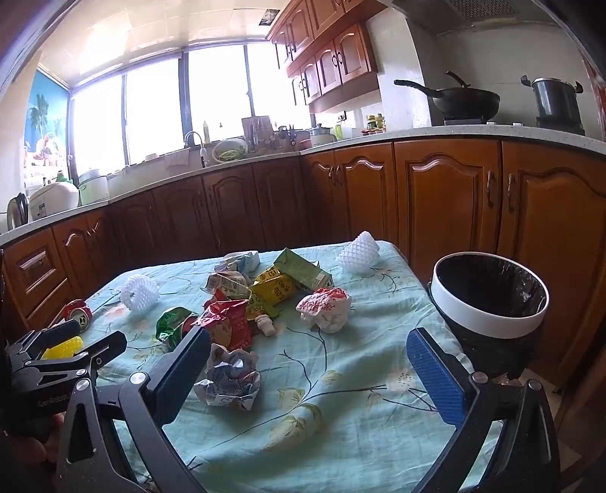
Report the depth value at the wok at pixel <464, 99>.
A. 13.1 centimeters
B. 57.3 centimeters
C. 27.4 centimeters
B. 57.3 centimeters
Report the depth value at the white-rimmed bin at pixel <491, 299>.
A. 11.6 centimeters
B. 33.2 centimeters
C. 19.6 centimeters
B. 33.2 centimeters
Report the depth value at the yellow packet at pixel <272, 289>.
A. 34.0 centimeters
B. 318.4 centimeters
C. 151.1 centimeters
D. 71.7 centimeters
A. 34.0 centimeters
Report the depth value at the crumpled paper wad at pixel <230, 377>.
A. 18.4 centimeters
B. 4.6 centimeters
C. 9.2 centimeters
A. 18.4 centimeters
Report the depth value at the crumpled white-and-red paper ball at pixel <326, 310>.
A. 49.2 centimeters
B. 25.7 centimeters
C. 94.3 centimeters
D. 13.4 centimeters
B. 25.7 centimeters
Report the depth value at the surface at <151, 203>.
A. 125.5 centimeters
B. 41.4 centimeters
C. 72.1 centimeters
A. 125.5 centimeters
